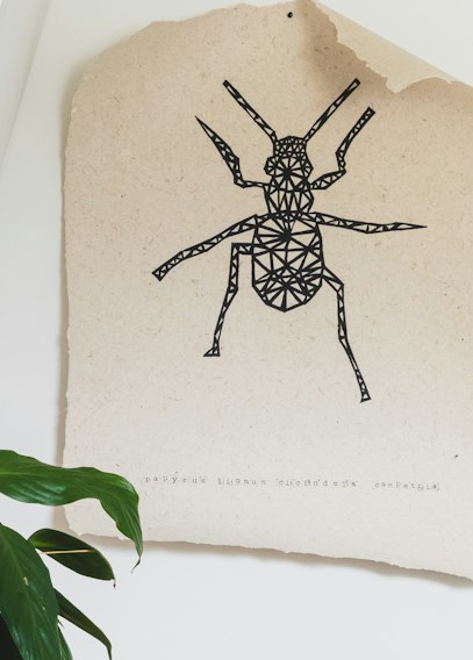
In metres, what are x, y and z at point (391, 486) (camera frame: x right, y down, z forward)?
(0.28, 0.29, 2.06)

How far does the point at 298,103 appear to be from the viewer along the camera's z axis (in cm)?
223

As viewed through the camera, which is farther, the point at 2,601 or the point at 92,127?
the point at 92,127

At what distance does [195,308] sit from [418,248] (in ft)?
1.42

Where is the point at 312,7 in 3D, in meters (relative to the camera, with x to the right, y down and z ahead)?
(0.14, -0.60, 2.25)

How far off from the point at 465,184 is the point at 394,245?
18 cm

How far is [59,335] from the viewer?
6.89 ft

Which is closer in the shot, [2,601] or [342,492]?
[2,601]

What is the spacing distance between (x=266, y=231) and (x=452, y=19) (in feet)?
1.93

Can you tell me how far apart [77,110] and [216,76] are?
0.27 metres

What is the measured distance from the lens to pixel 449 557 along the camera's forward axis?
80.9 inches

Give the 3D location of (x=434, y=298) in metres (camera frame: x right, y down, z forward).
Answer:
(0.36, -0.05, 2.17)

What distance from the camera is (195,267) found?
6.98 ft

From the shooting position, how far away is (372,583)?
207cm

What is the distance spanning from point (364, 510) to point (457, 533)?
0.18 meters

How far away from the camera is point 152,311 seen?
6.87 feet

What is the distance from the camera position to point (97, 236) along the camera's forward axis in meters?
2.12

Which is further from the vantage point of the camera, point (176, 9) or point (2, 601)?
point (176, 9)

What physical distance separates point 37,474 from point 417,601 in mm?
1330

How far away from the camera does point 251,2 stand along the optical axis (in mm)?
2315

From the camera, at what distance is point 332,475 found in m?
2.05
